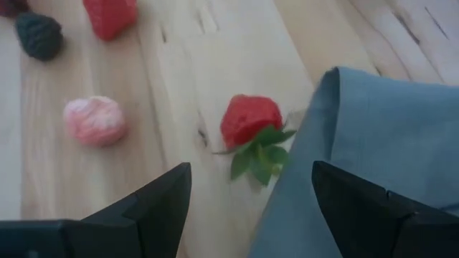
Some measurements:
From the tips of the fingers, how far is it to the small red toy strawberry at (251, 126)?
20 millimetres

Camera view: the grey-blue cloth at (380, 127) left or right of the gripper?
right

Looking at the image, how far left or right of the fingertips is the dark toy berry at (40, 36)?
125 millimetres left

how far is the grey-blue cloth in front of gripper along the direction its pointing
20 millimetres

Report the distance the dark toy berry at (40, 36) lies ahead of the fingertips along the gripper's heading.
54 millimetres

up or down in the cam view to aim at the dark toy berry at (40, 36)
up

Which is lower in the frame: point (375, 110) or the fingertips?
the fingertips

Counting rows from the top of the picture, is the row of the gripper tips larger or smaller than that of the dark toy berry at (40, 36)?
larger

